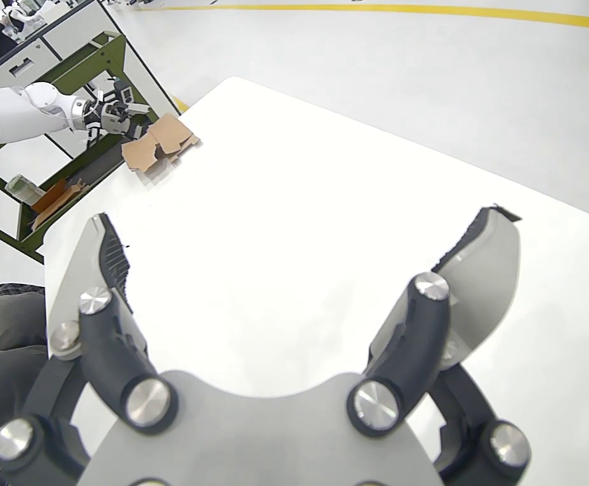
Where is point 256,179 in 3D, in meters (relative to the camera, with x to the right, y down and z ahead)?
(-0.062, -0.103, 0.476)

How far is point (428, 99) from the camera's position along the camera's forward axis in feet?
4.032

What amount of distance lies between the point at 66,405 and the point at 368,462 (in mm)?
71

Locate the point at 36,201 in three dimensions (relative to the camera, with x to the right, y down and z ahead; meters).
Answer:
(-0.925, -0.140, 0.992)

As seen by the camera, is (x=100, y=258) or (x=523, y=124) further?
(x=523, y=124)

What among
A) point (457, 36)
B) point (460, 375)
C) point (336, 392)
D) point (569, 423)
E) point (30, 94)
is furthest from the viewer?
point (457, 36)

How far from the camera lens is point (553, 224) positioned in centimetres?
28.3

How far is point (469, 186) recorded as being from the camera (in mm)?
334

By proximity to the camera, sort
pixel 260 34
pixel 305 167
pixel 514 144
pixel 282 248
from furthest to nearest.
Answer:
pixel 260 34 > pixel 514 144 > pixel 305 167 > pixel 282 248

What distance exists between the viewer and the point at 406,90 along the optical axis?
1296 millimetres

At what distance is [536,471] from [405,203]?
249mm

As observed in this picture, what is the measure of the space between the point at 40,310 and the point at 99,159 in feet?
2.098

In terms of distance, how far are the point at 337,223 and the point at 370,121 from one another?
3.519ft

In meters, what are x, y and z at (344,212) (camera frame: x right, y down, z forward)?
(0.061, -0.039, 0.384)

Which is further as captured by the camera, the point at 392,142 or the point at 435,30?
the point at 435,30

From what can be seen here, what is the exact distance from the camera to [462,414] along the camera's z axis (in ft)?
0.266

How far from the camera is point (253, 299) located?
1.221ft

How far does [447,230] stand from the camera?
1.055 ft

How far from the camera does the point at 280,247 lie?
15.52 inches

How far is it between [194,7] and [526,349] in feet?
13.380

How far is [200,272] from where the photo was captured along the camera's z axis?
424mm

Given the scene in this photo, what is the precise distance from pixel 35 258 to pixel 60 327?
1199mm

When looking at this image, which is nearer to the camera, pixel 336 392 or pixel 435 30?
pixel 336 392
